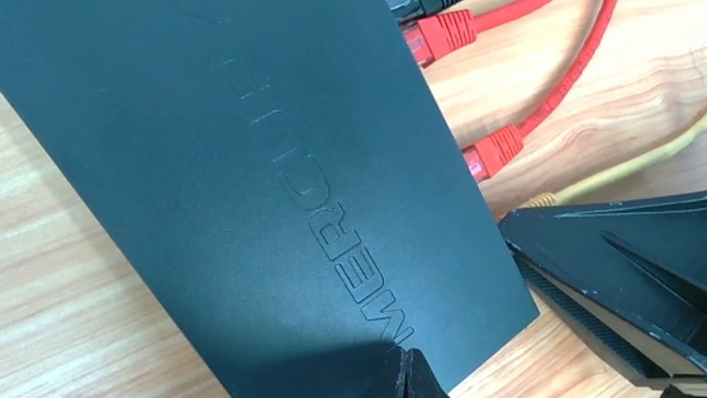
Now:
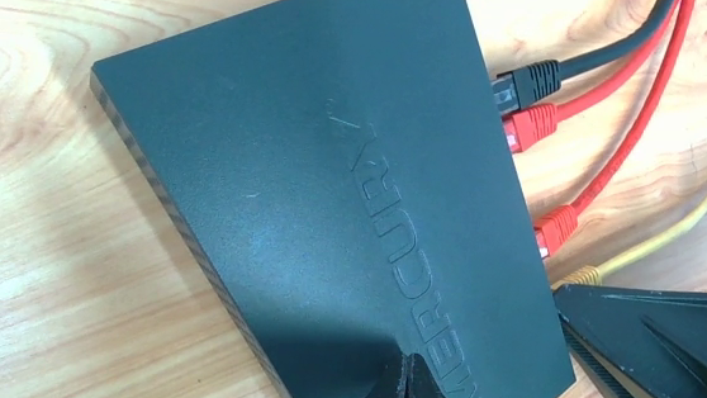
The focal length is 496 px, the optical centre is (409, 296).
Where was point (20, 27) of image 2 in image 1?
out of view
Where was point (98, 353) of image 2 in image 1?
[63, 268]
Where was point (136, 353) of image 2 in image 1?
[102, 268]
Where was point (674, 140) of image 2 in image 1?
[667, 43]
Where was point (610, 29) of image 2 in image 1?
out of view
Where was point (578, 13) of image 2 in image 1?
out of view
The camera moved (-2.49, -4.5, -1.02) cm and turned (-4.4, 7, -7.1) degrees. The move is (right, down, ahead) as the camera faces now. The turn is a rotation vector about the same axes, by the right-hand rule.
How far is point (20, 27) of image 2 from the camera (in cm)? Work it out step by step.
In image 1: out of view, so can't triangulate
Estimated depth ≈ 11.0 cm
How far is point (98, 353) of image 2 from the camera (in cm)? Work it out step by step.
In image 1: (63, 268)
Lens distortion: small
Without the rotation = (63, 268) rotated by (4.4, -7, 7.1) degrees = (-31, 173)
Parallax in y = 173 - 353 = -180 px
Pixels from centre = 173 - 296 = -123 px
Depth = (focal length * move down - pixels from centre * move ahead) / parallax = (496 * (-4.5) - (-123) * (-1.02)) / (-180) = (-2232 - 125.46) / (-180) = -2357.46 / (-180) = 13.1 cm
